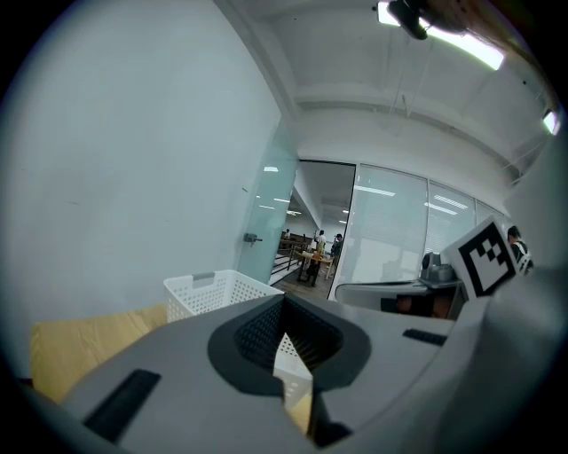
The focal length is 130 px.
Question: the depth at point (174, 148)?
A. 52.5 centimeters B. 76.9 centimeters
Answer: A

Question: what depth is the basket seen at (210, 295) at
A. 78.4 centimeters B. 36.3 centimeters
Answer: B

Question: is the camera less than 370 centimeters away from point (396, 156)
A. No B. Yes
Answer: B

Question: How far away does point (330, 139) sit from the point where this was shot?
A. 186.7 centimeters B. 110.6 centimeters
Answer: A

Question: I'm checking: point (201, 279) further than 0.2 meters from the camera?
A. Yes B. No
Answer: A

